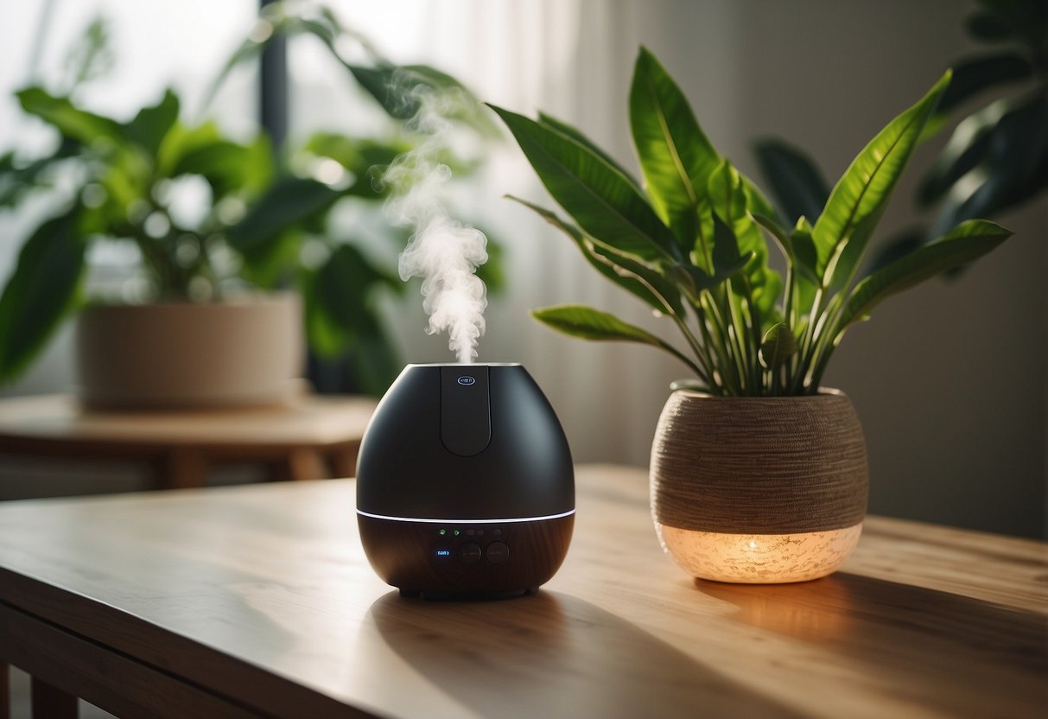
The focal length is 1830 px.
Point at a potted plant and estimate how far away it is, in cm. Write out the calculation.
Location: (737, 321)
Opposite edges: (644, 49), (812, 577)
Span in pixels = sqrt((812 - 644)^2 + (577 - 49)^2) = 554 px
Physical span: about 36.3 cm
Distance = focal length * physical span / span in pixels = 1830 * 36.3 / 554 = 119.9 cm
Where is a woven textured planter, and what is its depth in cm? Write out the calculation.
Location: (758, 484)
Opposite edges: (651, 484), (866, 486)
Span in pixels = sqrt((866 - 651)^2 + (486 - 484)^2) = 215 px
Physical span: about 14.0 cm
Distance = focal length * physical span / span in pixels = 1830 * 14.0 / 215 = 119.2 cm
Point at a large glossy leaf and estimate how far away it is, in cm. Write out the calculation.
Location: (866, 191)
Opposite edges: (821, 275), (949, 72)
Span in pixels = sqrt((949 - 821)^2 + (275 - 72)^2) = 240 px
Physical span: about 15.6 cm
Distance = focal length * physical span / span in pixels = 1830 * 15.6 / 240 = 119.0 cm
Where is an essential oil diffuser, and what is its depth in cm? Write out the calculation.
Location: (466, 483)
Opposite edges: (461, 364), (467, 594)
Span in pixels = sqrt((467 - 461)^2 + (594 - 364)^2) = 230 px
Physical span: about 14.6 cm
Distance = focal length * physical span / span in pixels = 1830 * 14.6 / 230 = 116.2 cm
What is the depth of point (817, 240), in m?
1.212
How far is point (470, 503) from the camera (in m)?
1.143
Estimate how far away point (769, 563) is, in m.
1.188
